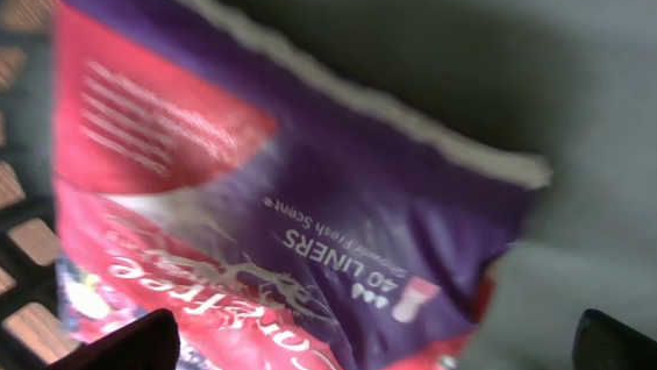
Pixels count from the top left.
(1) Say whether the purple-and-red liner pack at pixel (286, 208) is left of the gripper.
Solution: Yes
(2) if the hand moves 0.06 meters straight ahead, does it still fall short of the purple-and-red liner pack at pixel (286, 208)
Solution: No
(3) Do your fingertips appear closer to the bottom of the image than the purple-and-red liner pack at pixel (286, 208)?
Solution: Yes
